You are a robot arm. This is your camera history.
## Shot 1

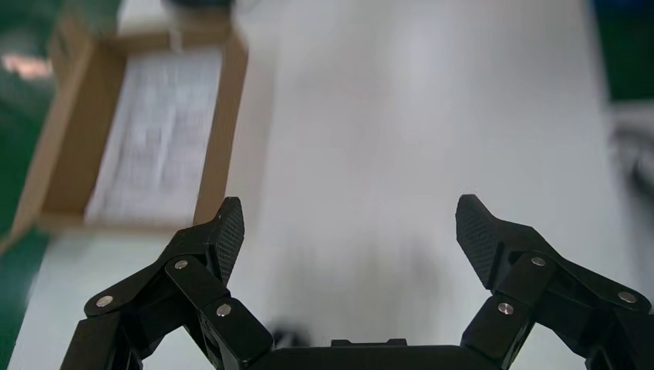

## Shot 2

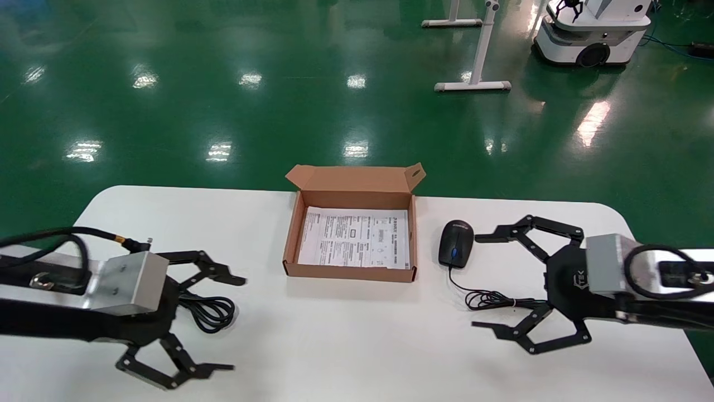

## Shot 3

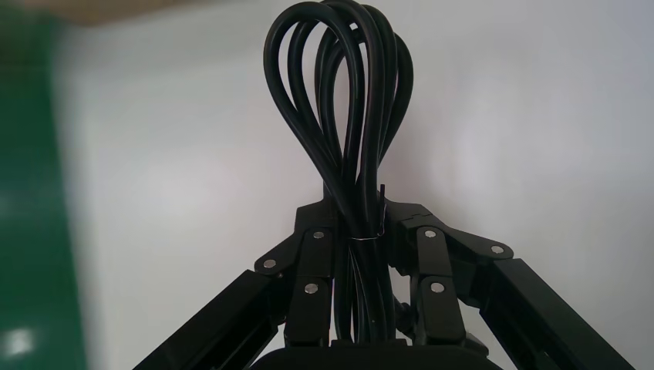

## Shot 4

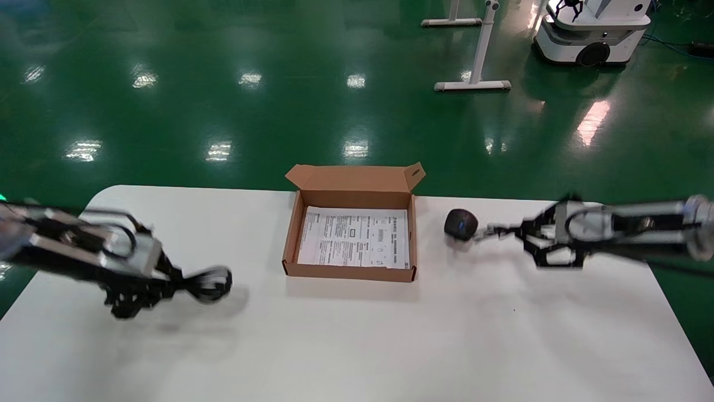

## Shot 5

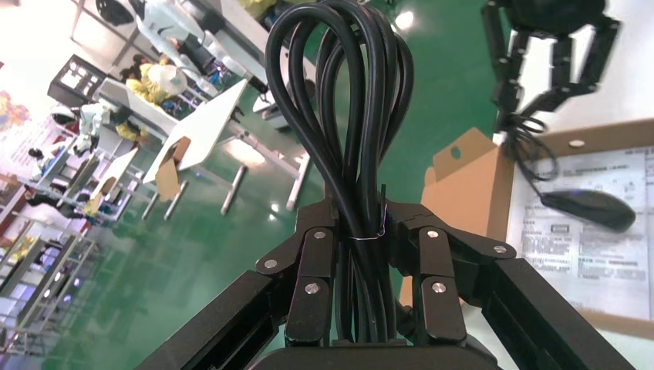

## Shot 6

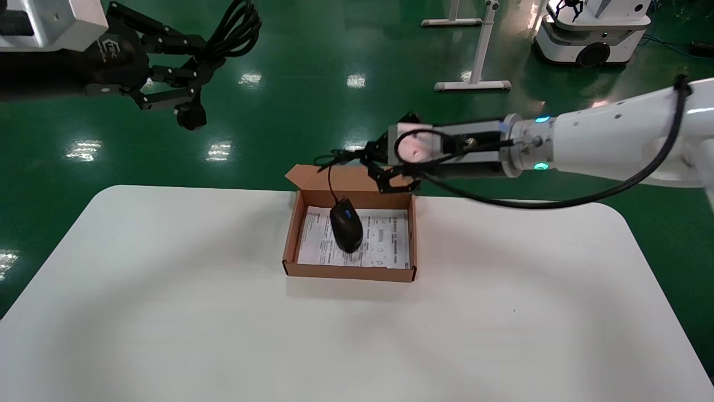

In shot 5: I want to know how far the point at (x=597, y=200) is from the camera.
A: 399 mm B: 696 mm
A
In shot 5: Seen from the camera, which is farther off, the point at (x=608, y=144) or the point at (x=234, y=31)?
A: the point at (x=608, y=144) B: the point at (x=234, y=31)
B
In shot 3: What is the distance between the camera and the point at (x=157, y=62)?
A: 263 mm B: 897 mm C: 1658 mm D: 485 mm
A
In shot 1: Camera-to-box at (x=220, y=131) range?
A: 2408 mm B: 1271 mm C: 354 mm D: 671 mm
C
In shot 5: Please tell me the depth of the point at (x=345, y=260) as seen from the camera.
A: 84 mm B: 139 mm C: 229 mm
B
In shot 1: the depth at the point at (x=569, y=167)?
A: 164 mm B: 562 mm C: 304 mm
C
